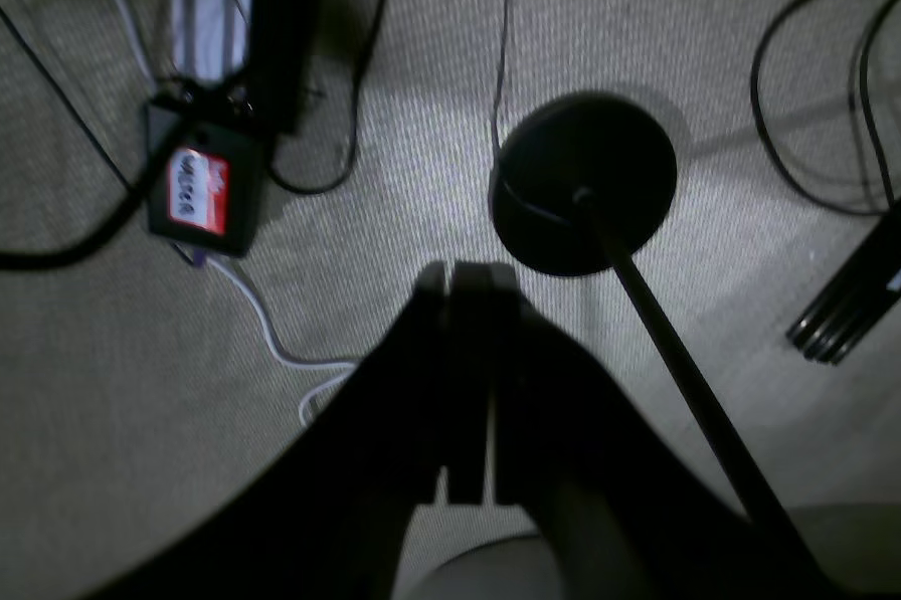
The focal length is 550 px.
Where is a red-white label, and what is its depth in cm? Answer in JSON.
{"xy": [196, 170], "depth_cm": 51.9}
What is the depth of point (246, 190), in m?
0.540
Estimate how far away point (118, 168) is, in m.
0.593
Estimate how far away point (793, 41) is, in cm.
58.1
